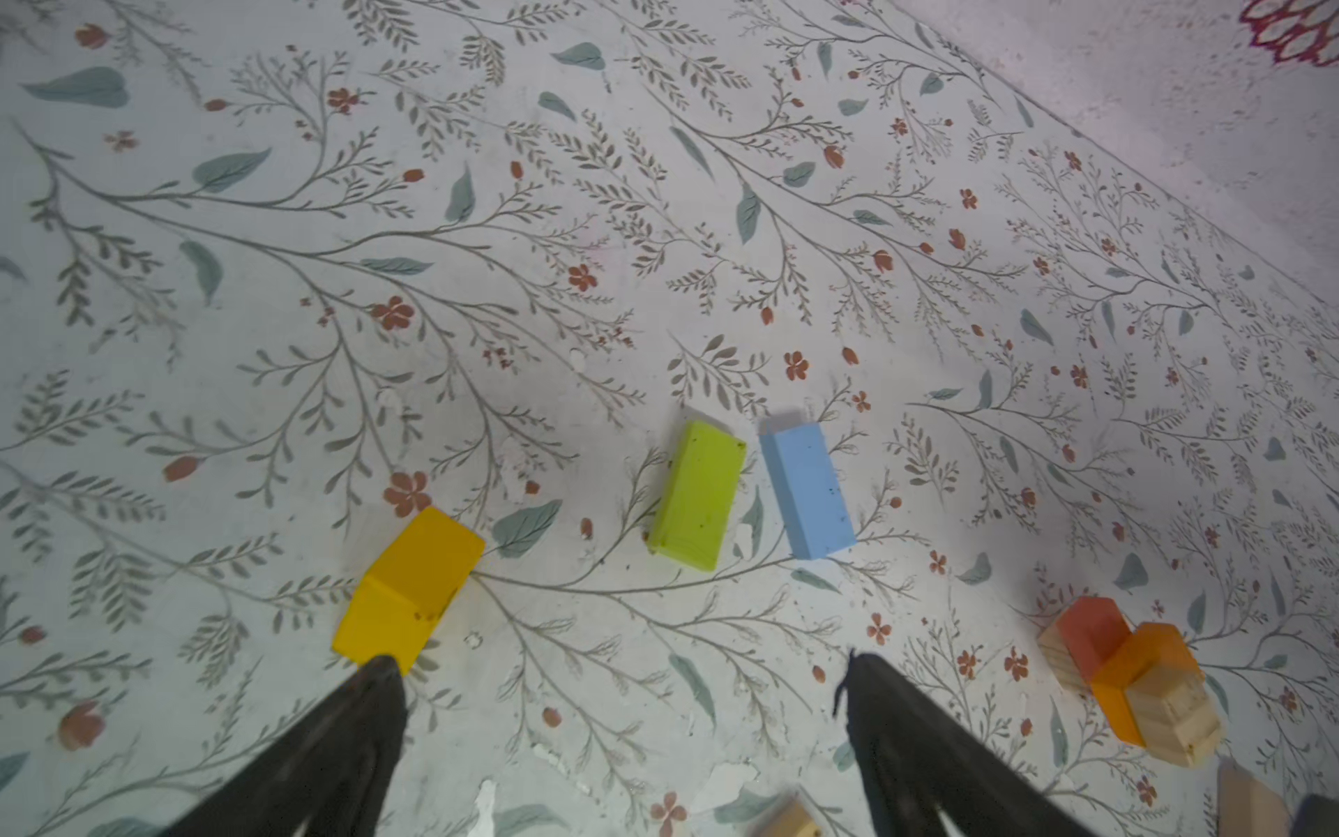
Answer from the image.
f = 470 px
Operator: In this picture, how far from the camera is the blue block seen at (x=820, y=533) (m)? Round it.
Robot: 0.23
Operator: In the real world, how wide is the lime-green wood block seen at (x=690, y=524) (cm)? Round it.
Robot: 3
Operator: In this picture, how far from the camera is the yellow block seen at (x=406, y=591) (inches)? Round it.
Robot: 6
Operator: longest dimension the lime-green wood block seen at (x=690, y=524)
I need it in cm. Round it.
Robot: 6
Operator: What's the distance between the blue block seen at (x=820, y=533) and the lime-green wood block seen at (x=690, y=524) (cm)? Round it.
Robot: 7
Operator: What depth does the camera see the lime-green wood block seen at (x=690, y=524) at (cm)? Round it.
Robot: 21
